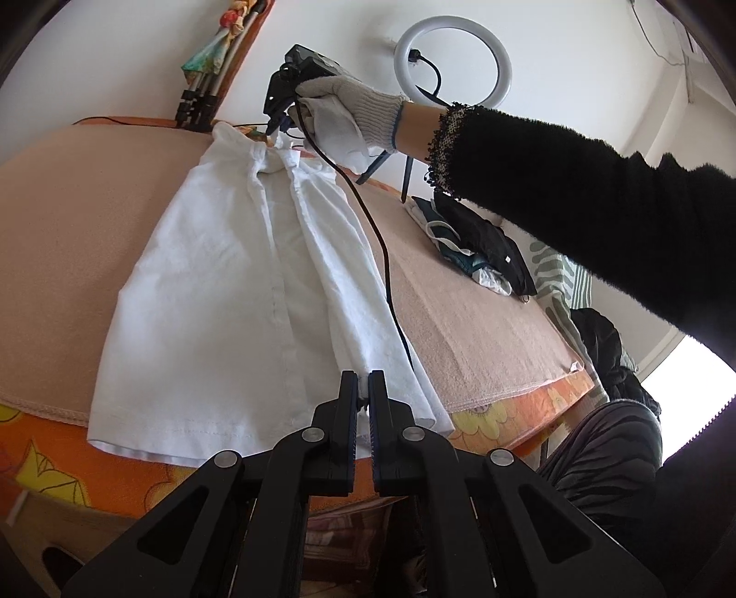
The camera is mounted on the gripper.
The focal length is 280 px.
Q1. Report the depth value at the white T-shirt at column 221, row 299. Answer in inches. Answer in JSON.
A1. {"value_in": 6.7}

Q2. Report the depth value at the spot at column 376, row 243. Answer in inches. Answer in JSON.
A2. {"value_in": 14.7}

Q3. Report the depth value at the spot at column 181, row 415. Answer in inches. Answer in JSON.
A3. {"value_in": 4.2}

Q4. Report the depth value at the spot at column 456, row 267. Answer in inches. Answer in JSON.
A4. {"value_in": 18.6}

Q5. Report the depth value at the spot at column 277, row 301. Answer in inches. Answer in JSON.
A5. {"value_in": 7.6}

Q6. Report the depth value at the spot at column 264, row 475. Answer in inches. Answer in JSON.
A6. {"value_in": 2.6}

Q7. The spot at column 416, row 451 is how far from the camera? Answer in inches. Answer in JSON.
A7. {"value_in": 2.8}

